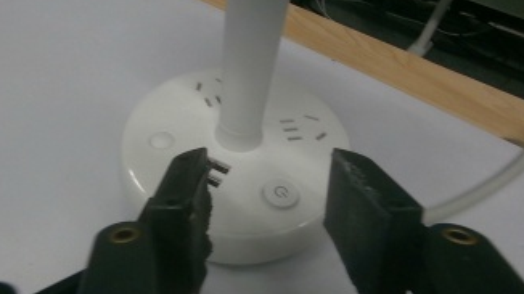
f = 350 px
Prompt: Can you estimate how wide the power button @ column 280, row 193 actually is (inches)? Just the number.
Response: 0.6

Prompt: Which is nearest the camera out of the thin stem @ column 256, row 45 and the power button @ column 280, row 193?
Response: thin stem

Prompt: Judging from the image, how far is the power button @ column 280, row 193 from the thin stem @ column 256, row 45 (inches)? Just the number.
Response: 2.5

